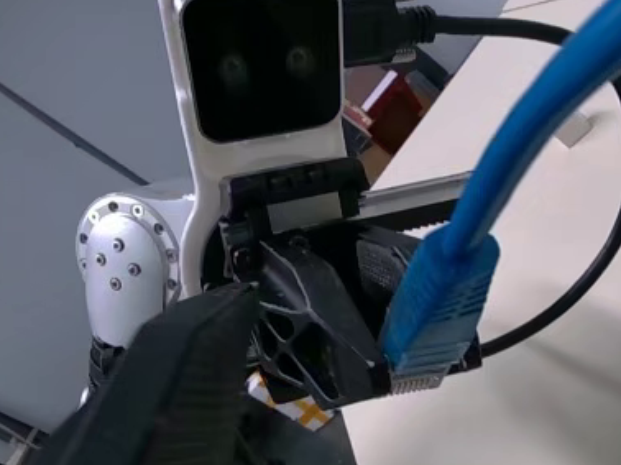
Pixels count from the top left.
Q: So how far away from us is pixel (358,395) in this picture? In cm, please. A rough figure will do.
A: It's roughly 13 cm from the lens.
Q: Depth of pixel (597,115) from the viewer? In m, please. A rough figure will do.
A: 0.39 m or so.
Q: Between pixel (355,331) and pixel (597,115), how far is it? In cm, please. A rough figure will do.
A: Roughly 32 cm.
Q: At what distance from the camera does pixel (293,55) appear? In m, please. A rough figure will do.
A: That's 0.17 m.
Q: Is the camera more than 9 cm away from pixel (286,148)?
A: yes
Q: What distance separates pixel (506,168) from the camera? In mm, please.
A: Roughly 68 mm.
